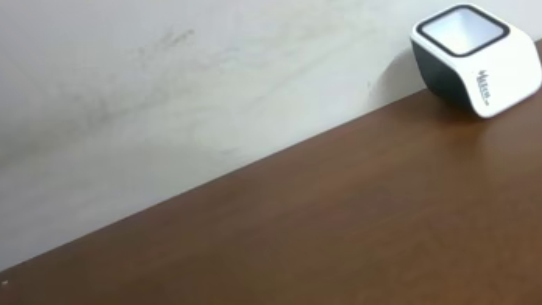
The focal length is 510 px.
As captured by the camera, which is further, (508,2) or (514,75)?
(508,2)

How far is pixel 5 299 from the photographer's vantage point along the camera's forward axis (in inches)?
23.84

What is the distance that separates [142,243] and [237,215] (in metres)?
0.116

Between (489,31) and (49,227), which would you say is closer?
(489,31)

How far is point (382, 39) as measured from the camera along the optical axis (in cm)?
60.4

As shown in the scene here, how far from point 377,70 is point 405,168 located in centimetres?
17.7

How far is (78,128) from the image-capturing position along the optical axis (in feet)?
2.041

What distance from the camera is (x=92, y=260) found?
1.962 feet

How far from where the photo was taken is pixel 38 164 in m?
0.634

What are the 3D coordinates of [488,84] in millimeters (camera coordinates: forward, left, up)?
(483, -217, 68)

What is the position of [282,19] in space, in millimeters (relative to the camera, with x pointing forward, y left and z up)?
(588, -16, 151)

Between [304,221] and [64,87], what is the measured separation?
0.317 metres

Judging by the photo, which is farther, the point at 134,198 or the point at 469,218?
the point at 134,198

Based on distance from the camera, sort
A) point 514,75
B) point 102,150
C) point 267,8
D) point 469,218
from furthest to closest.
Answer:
point 102,150 > point 267,8 > point 514,75 > point 469,218

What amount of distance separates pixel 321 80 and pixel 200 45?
0.477 feet

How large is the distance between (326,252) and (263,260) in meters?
0.062

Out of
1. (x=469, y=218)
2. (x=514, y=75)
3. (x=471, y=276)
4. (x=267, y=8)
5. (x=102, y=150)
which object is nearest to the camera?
(x=471, y=276)

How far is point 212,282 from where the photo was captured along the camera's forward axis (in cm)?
45.8

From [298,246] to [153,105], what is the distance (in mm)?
269

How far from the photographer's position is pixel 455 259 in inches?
13.75

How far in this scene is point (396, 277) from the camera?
14.20 inches

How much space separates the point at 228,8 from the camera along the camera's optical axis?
58.1cm

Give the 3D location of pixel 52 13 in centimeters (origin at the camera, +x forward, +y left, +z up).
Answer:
(57.4, 22.5, 14.5)
